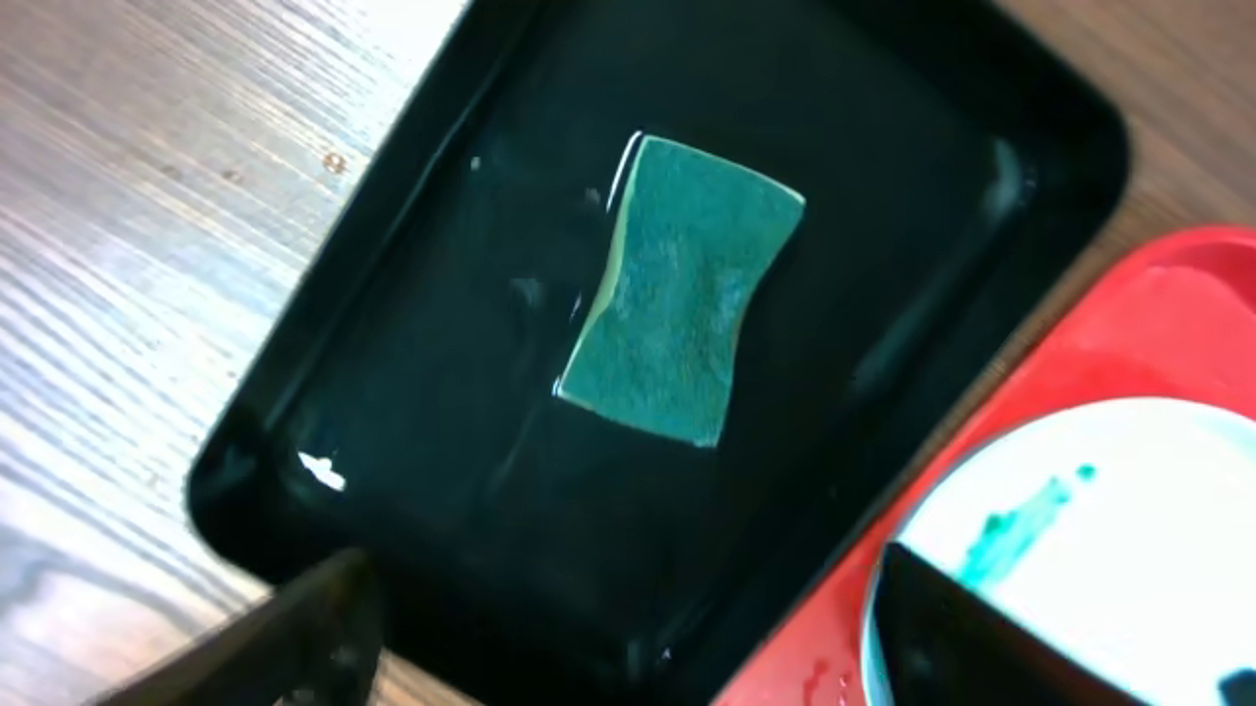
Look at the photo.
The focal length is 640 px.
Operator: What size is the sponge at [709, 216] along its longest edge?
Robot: 88 mm
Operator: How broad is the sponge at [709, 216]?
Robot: 46 mm
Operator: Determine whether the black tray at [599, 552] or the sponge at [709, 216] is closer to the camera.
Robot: the sponge
